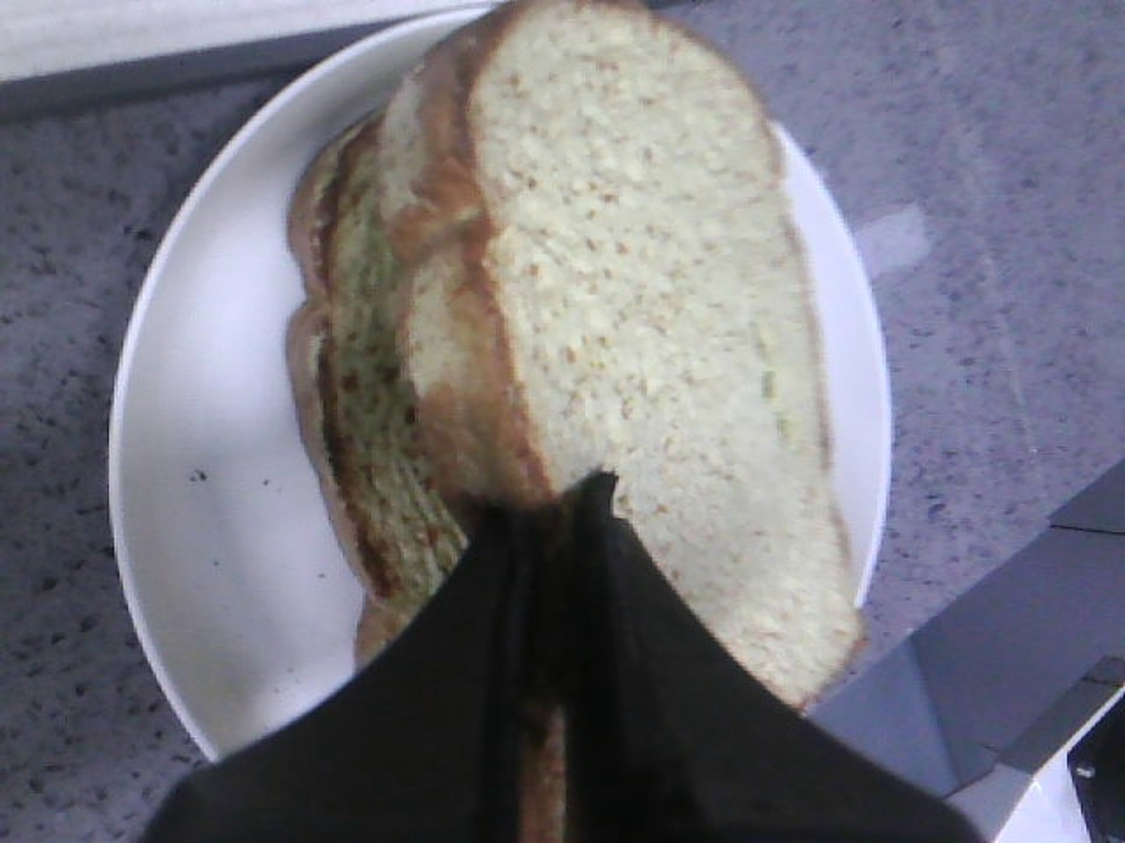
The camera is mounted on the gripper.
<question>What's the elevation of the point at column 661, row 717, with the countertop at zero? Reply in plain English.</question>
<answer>It's 12.3cm up.</answer>
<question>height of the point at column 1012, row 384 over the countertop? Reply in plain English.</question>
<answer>Its height is 0.0cm.</answer>
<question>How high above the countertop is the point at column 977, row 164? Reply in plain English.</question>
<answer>It's 0.0cm up.</answer>
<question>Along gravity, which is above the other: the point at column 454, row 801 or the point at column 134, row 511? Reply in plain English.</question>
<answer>The point at column 454, row 801 is higher.</answer>
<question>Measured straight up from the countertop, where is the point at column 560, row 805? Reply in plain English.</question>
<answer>Its height is 8.3cm.</answer>
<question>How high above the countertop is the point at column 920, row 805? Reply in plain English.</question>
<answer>Its height is 14.1cm.</answer>
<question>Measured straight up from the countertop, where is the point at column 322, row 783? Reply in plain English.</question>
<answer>Its height is 12.3cm.</answer>
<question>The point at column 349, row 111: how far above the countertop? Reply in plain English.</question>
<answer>It's 1.6cm up.</answer>
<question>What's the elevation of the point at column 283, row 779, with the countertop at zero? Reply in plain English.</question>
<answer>Its height is 12.2cm.</answer>
